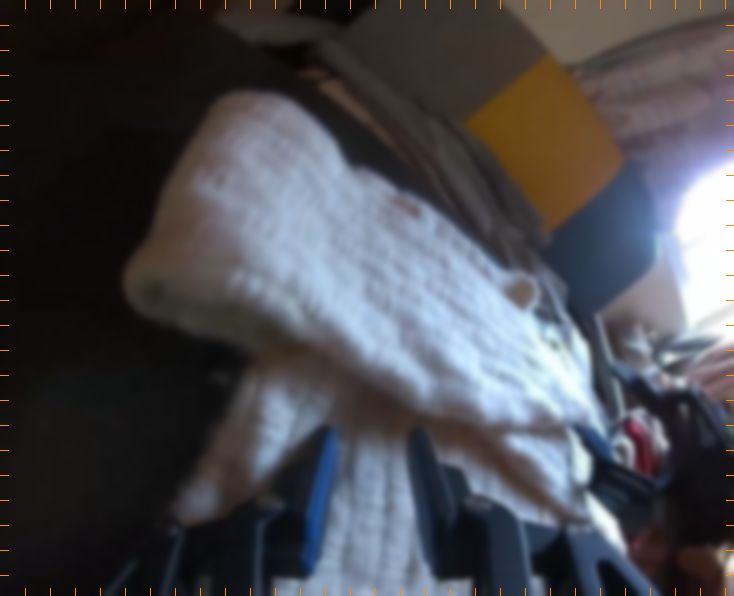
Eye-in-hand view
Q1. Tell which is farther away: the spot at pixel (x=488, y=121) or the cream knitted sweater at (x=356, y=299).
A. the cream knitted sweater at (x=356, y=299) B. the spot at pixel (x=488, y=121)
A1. B.

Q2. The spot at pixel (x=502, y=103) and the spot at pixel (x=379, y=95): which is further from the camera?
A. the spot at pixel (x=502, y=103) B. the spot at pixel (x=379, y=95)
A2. A.

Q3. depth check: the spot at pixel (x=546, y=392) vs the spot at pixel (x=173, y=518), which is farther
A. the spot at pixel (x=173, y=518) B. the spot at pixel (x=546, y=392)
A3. B.

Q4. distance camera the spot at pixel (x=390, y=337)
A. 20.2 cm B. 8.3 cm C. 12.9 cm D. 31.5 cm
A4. C.

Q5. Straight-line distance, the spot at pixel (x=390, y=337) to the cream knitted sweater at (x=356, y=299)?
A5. 1.9 cm

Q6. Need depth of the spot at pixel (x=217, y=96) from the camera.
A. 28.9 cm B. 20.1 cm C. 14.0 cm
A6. B.

